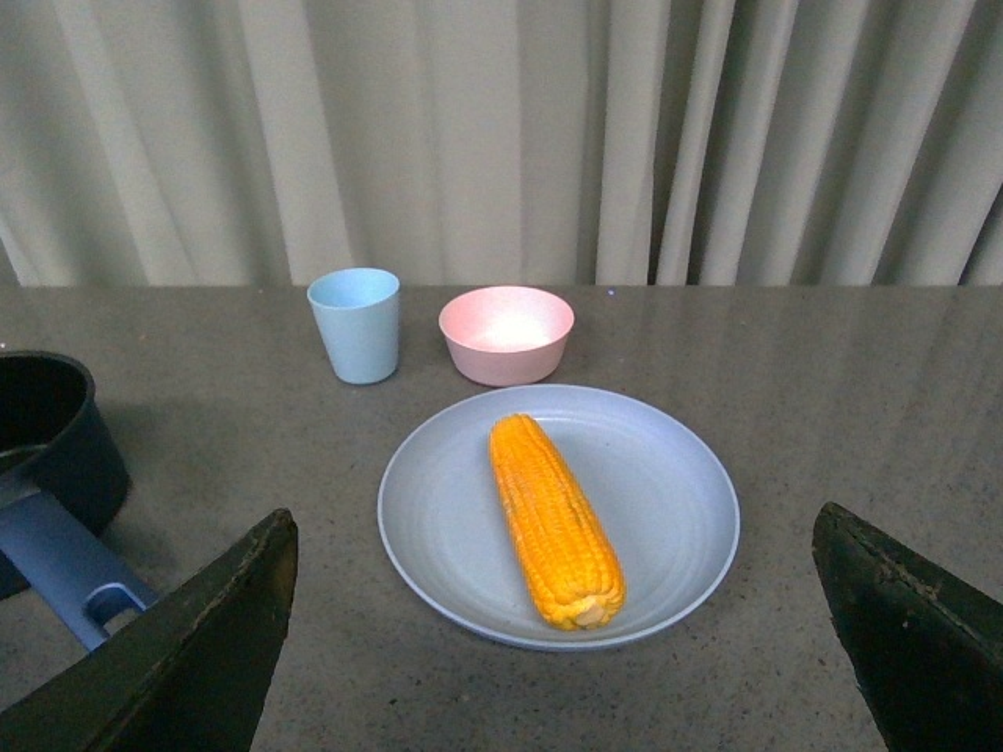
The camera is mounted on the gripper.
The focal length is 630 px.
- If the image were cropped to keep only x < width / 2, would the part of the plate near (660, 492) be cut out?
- yes
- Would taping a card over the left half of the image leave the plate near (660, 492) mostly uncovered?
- yes
